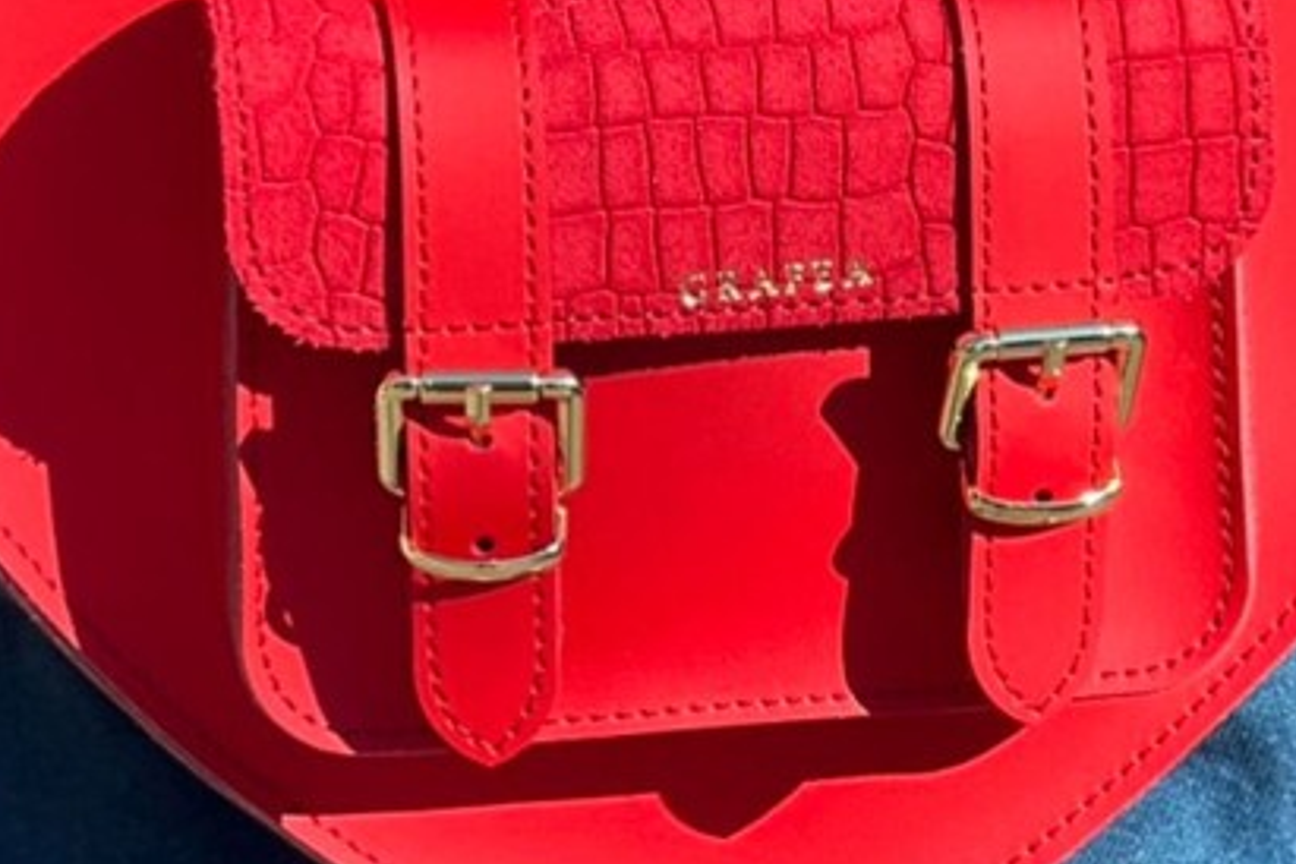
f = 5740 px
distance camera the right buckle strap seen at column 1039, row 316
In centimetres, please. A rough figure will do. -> 81 centimetres
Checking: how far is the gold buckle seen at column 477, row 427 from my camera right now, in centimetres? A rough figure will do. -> 80 centimetres
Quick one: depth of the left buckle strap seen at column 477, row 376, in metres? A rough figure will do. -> 0.80 metres
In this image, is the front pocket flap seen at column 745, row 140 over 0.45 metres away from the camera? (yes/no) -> Yes
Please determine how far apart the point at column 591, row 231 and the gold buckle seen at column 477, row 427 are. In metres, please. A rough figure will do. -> 0.03 metres
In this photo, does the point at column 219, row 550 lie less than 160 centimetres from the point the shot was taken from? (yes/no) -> Yes
